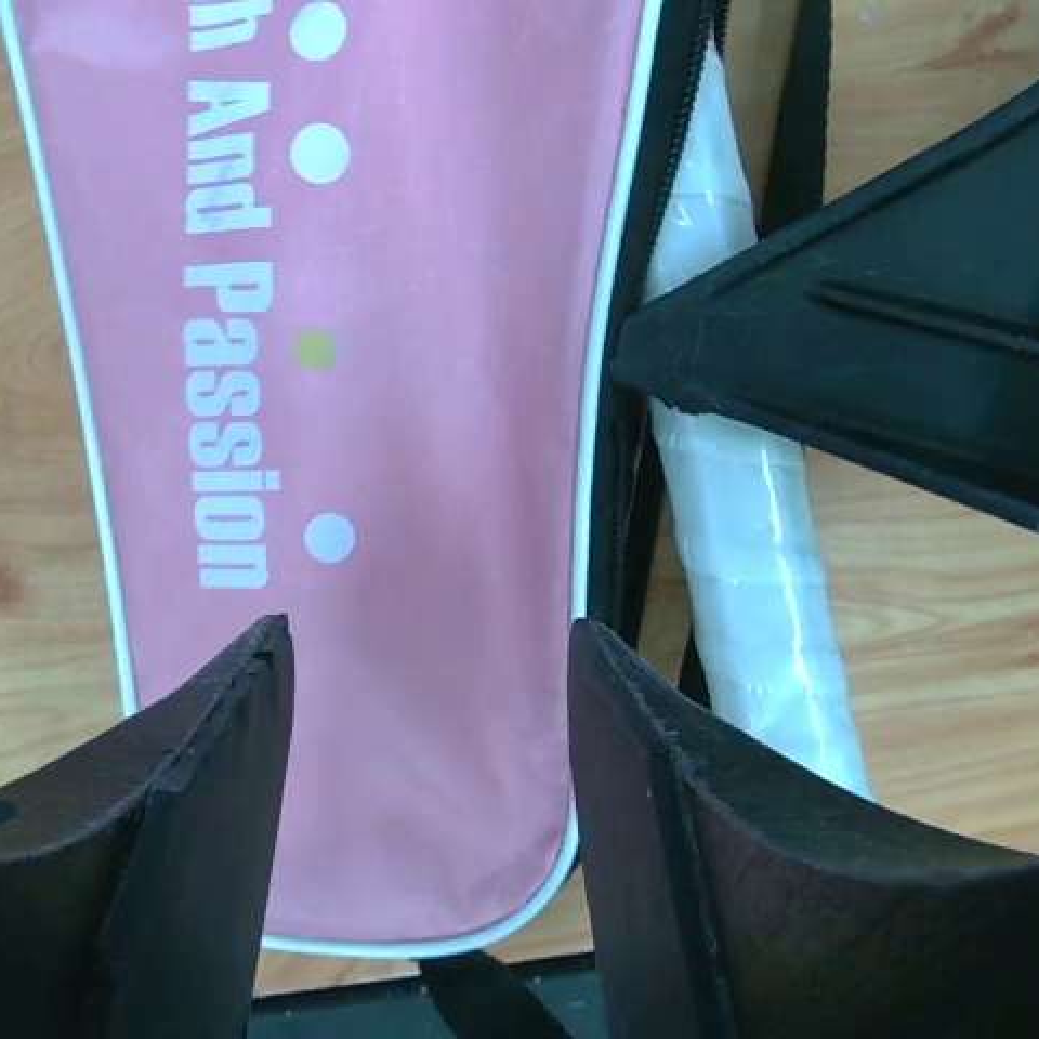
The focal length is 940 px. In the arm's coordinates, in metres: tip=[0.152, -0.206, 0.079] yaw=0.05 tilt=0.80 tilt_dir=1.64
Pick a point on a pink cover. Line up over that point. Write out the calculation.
Pink cover: pixel (330, 167)
Going straight down, the gripper lands at: (435, 595)
Offset right in the image ~ -0.022 m
Offset up in the image ~ 0.084 m
Image right, in the arm's axes = (cos(yaw), sin(yaw)) = (cos(0.05), sin(0.05)) = (0.999, 0.050)
Image up, in the arm's axes = (-sin(yaw), cos(yaw)) = (-0.050, 0.999)
Move = offset right * image right + offset up * image up = -0.022 * (0.999, 0.050) + 0.084 * (-0.050, 0.999) = (-0.026, 0.083) m
Target = tip + move = (0.152, -0.206) + (-0.026, 0.083) = (0.126, -0.123) m
Distance to move = sqrt((-0.026)**2 + 0.083**2) = 0.087 m
Lined up before moving (within 0.02 m)? 0.087 >= 0.02, so no
